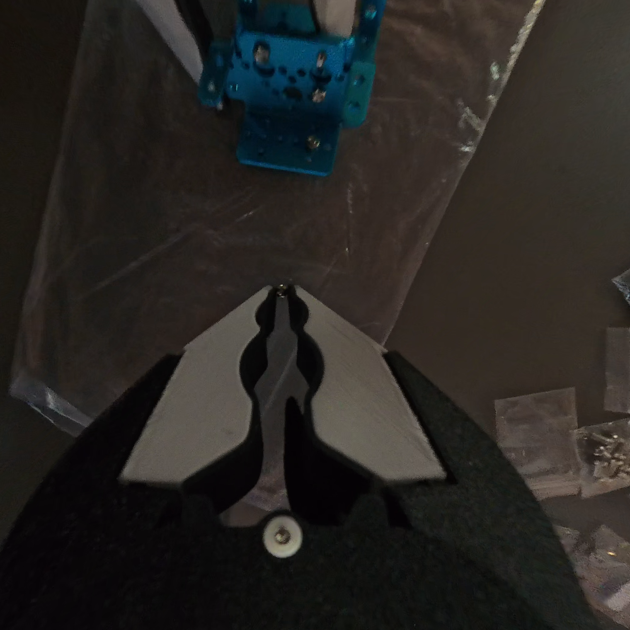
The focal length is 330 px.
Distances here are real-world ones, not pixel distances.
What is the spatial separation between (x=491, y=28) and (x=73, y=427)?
273 millimetres

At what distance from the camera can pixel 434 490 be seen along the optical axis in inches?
2.50

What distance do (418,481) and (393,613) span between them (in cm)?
2.4

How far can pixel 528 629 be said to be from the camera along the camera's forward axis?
0.044 m

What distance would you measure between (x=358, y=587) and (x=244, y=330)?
7.2 centimetres

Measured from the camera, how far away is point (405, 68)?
0.150m

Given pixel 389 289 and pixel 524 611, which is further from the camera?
pixel 389 289

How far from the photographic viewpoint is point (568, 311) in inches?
6.76

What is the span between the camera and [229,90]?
0.134 meters

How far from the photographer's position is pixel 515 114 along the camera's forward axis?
0.156 m

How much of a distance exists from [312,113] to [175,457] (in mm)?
139

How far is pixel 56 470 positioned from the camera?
0.198 feet

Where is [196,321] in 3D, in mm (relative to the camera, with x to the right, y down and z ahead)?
(-61, 3, 163)

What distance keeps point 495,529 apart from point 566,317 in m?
0.149

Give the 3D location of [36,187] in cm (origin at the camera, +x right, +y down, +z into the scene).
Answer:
(-13.4, -6.1, 14.8)

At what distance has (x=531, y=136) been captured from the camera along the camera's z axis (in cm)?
15.8

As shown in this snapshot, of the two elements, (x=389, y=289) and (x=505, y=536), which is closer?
(x=505, y=536)

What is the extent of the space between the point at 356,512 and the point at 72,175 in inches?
7.16

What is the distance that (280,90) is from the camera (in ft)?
0.433

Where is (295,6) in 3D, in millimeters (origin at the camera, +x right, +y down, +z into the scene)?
(-10, -126, 140)
